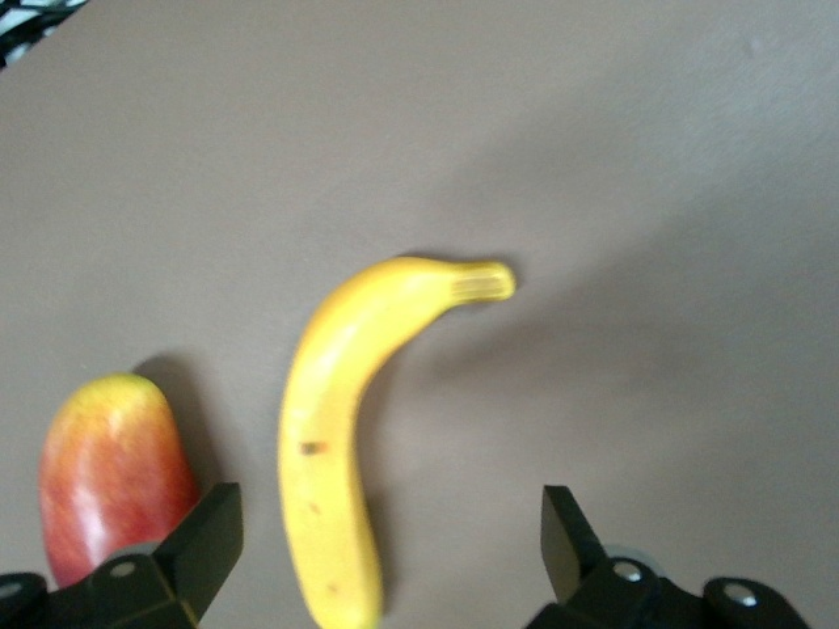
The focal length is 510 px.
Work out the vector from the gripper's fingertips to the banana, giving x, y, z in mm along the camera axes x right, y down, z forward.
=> (-6, -68, 46)
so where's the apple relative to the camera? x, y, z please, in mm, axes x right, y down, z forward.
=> (-132, 71, 217)
